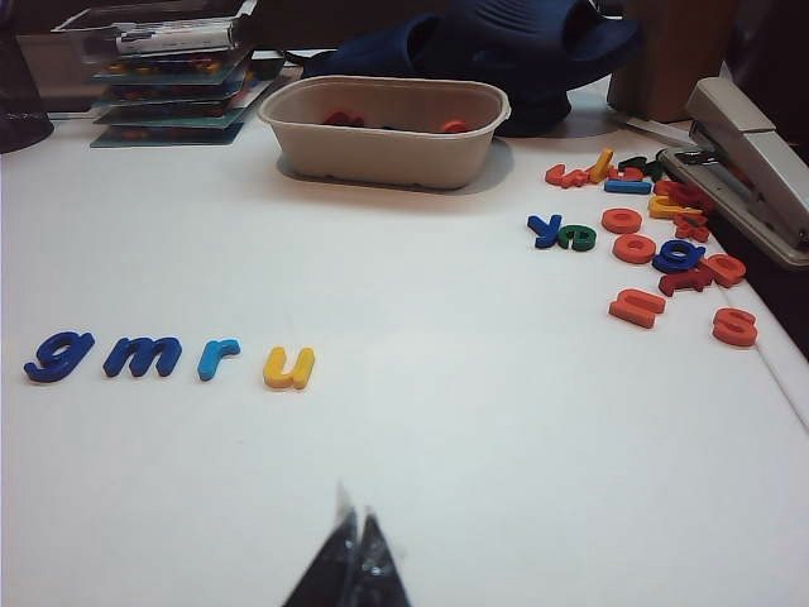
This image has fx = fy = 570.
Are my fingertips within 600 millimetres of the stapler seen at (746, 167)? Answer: yes
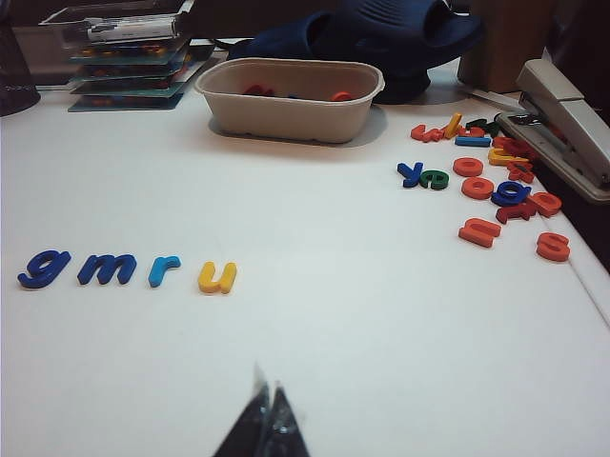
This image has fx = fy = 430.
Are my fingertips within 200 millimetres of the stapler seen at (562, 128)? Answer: no
